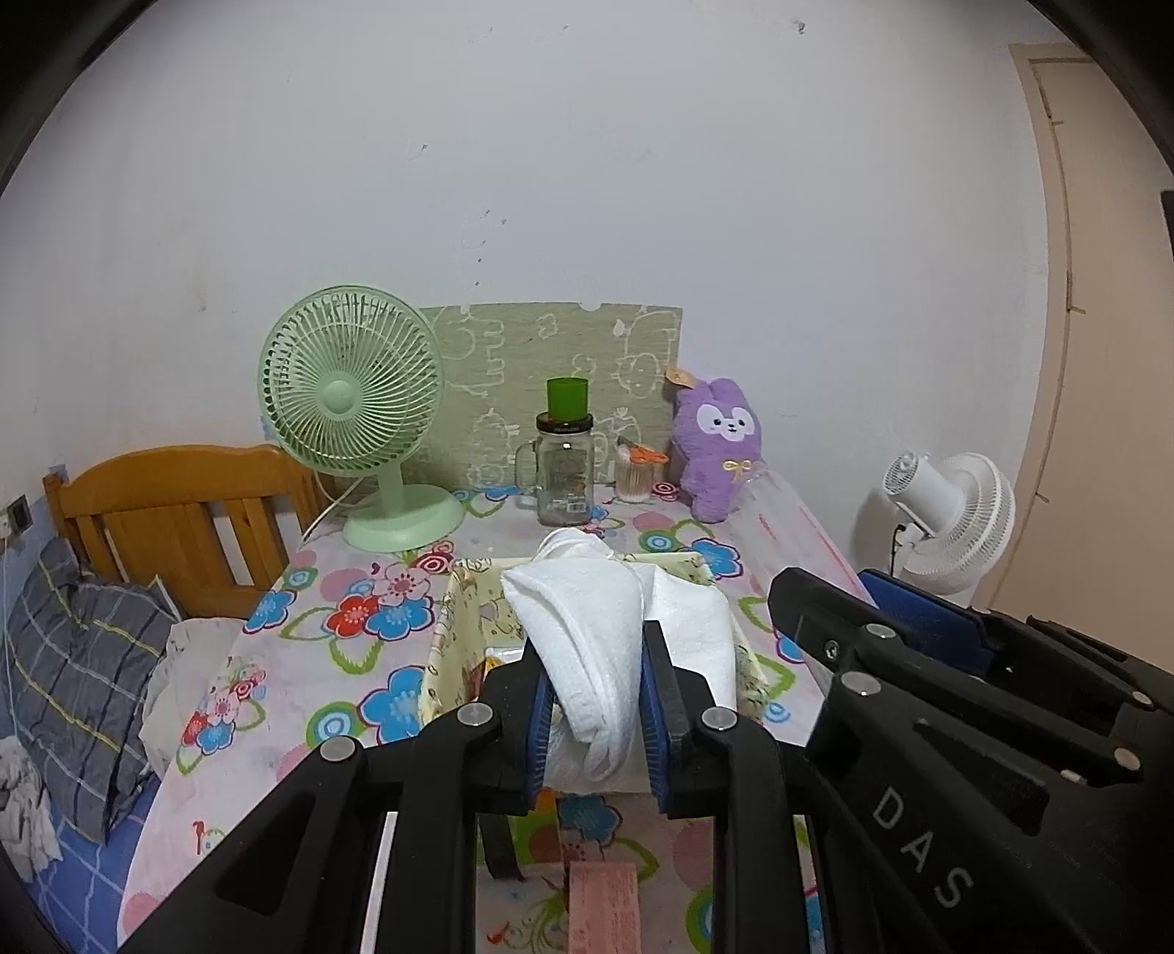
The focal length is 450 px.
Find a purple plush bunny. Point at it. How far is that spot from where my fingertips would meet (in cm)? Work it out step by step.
Where the fingertips would meet: pixel (590, 630), depth ≈ 13.1 cm
Purple plush bunny: pixel (716, 448), depth ≈ 60.4 cm
Forward = object depth - fingertip depth = 60.4 - 13.1 = 47.3 cm
Right of the fingertips ≈ 17.3 cm
Down from the fingertips ≈ -12.3 cm
Distance = √(forward² + right² + down²) = √(47.3² + 17.3² + (-12.3)²) = 51.8 cm
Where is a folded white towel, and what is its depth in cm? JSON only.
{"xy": [588, 632], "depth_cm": 9.5}
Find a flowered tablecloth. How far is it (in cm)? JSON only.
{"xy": [353, 661], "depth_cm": 35.7}
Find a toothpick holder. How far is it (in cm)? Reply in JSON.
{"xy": [637, 478], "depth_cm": 64.7}
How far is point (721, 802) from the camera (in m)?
0.06
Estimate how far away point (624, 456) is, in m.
0.64
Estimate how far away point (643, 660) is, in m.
0.10
